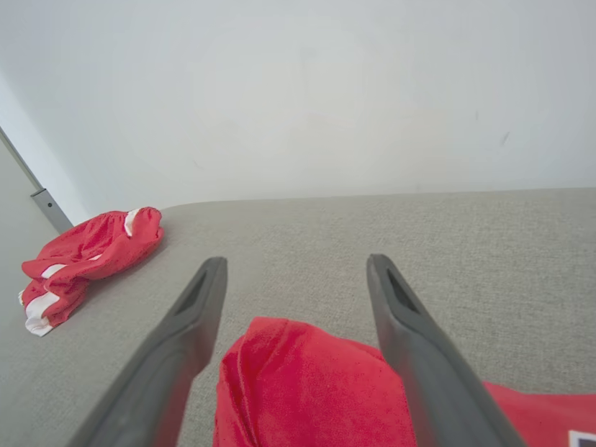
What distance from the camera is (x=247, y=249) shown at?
372 millimetres

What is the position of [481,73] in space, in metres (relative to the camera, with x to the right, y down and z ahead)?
(0.230, -0.186, 0.445)

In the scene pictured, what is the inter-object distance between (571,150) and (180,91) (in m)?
0.642

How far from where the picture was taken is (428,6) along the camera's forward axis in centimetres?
44.0

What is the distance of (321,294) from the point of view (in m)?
0.269

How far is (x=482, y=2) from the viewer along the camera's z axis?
412mm

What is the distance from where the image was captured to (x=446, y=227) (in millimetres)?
305

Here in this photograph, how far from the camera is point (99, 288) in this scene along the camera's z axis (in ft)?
1.355

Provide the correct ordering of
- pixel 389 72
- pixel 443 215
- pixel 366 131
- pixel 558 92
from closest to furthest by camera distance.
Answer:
pixel 443 215 → pixel 558 92 → pixel 389 72 → pixel 366 131

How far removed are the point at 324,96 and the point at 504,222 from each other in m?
0.359

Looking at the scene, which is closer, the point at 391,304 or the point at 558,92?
the point at 391,304

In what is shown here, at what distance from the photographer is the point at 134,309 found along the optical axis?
343mm

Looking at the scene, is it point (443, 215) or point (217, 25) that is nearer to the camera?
point (443, 215)

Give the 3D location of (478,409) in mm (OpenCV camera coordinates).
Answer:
(32, 32, 57)

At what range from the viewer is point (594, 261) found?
0.219 meters

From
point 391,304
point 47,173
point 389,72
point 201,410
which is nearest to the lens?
point 391,304

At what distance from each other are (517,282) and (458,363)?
0.628 ft

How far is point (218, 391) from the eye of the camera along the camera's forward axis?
0.549 ft

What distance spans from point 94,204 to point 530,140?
42.74 inches

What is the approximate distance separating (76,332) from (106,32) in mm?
618

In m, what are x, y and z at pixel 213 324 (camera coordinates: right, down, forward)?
(-0.022, 0.027, 0.091)

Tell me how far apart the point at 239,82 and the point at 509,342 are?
0.573 metres

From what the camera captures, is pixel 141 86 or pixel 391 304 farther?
pixel 141 86
